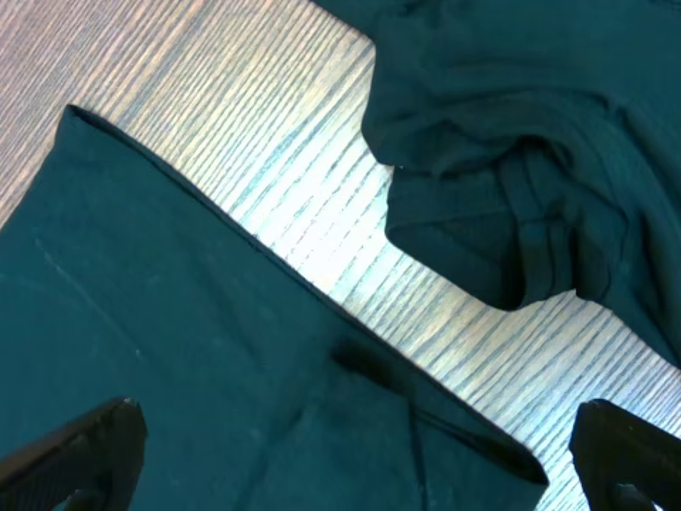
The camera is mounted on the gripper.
**Question:** Is the camera more than 70 cm away from point (x=2, y=341)? Write 1 for yes and 0 for no.
**Answer:** 0

**Question:** Point (x=88, y=107) from point (x=565, y=432), distance?
**Answer:** 31.8 cm

**Question:** So how far away from us is point (x=565, y=432) in this picture?
**Answer:** 23.1 cm

**Question:** Depth estimate for point (x=70, y=119), please.
**Answer:** 27.1 cm

**Question:** How far is point (x=9, y=217) from me, looking through this camera?
**Answer:** 28.0 cm

